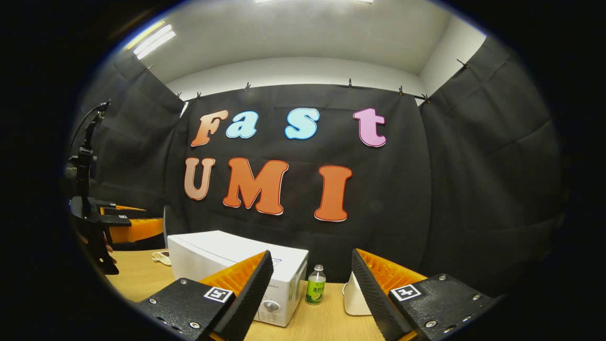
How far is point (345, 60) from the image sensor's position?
1.631 m

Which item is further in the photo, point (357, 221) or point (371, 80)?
point (371, 80)

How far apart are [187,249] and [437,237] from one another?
1.026m

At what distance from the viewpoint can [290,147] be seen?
2.791 feet

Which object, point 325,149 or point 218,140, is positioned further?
point 218,140

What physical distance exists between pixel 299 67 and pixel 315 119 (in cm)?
134.7

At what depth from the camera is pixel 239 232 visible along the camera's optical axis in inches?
30.80

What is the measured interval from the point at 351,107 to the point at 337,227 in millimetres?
745

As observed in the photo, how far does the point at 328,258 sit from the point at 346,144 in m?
0.642

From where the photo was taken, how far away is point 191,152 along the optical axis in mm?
981

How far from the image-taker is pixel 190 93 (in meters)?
1.656

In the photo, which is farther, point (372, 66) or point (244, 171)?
point (372, 66)

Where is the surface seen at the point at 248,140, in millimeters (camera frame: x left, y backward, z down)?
(319, -919, -198)

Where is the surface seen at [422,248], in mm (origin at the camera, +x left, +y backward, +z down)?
(-614, -602, 452)

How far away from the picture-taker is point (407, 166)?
2.429 ft

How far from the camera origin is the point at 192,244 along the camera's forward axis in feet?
1.286

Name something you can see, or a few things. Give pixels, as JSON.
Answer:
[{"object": "round knob", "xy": [271, 306]}]

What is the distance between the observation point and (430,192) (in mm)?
675
